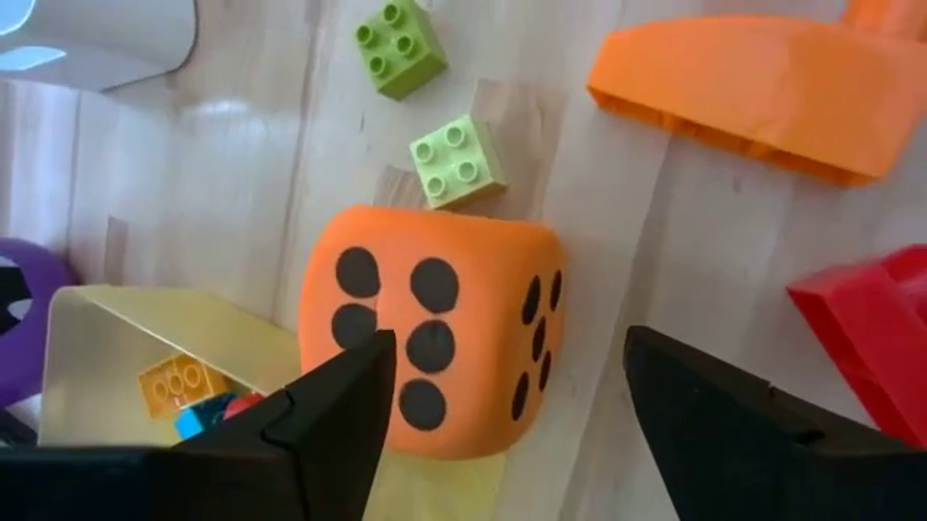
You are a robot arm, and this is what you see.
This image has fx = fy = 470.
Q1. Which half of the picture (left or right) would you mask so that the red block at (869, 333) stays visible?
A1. Left.

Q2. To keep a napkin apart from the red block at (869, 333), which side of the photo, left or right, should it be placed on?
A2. Left.

